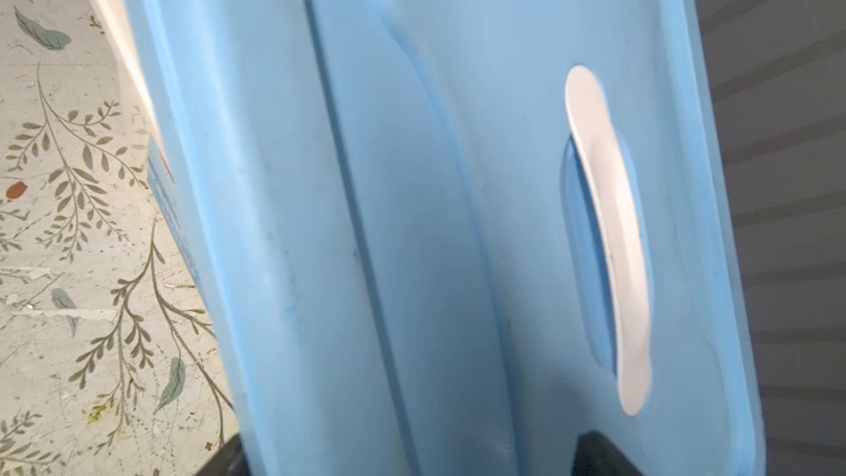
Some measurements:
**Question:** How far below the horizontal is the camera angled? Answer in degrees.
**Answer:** 52

